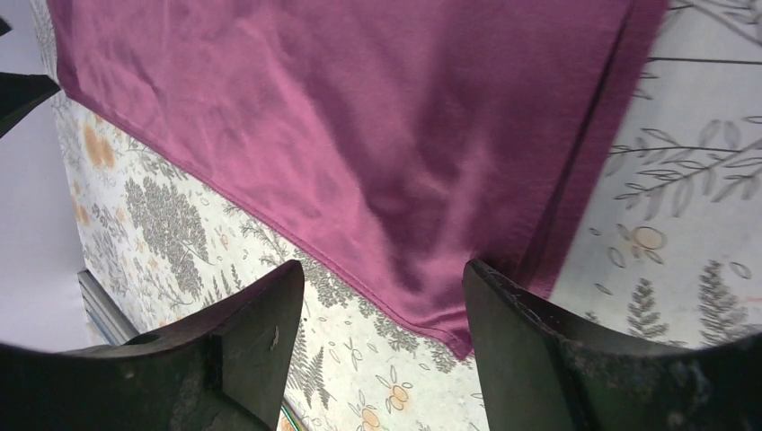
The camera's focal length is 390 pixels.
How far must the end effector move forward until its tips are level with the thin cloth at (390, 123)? I'd say 0.052 m.
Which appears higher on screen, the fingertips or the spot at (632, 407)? In the photo, the fingertips appear higher than the spot at (632, 407).
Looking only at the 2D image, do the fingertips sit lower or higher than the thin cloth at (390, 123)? The fingertips are lower in the 2D image.
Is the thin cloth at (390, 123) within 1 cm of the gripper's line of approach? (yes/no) No.
